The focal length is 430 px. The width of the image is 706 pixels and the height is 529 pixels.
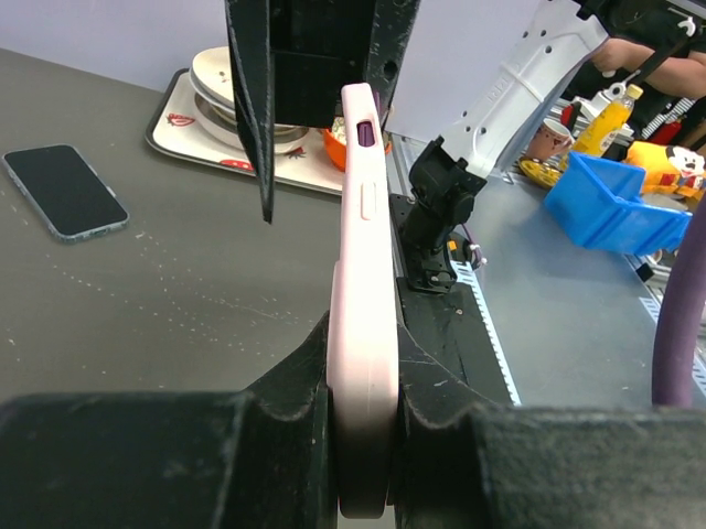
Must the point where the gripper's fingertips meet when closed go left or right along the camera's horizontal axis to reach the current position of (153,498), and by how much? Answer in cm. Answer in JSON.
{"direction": "left", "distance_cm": 1.6}

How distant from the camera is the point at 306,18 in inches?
8.62

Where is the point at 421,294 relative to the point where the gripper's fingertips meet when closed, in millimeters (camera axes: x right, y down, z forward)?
(81, 19, 412)

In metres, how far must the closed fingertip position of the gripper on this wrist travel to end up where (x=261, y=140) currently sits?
0.116

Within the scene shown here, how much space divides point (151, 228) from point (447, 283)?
0.371 meters

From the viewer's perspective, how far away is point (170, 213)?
511 millimetres

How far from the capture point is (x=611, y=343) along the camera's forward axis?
0.630 meters

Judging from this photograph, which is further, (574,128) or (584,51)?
(574,128)

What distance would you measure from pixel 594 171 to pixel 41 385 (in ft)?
2.957

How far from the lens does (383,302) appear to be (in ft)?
0.278

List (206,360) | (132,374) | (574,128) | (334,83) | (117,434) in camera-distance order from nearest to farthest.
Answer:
(117,434), (334,83), (132,374), (206,360), (574,128)

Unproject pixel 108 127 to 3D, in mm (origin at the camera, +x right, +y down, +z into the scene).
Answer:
(-339, -187, 579)

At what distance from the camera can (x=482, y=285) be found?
61.8 centimetres

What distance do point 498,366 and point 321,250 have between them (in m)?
0.261

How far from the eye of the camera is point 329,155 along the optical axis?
2.264ft

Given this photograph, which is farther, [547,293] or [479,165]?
[547,293]

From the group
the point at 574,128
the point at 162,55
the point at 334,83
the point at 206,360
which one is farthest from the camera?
the point at 574,128

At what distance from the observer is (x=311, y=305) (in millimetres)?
489

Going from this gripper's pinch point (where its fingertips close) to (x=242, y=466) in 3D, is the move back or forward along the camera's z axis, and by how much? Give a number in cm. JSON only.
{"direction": "back", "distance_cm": 11.0}

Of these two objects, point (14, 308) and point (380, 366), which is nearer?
point (380, 366)

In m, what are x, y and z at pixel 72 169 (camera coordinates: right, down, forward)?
(-0.332, -0.112, 0.495)

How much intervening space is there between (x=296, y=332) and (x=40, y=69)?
0.552 metres

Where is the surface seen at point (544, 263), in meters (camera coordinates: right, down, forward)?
(0.309, -0.002, 0.715)

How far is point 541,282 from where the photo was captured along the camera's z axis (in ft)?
2.218

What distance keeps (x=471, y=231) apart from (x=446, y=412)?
2.195 ft

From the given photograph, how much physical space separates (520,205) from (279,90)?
2.262 feet

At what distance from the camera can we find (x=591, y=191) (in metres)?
0.754
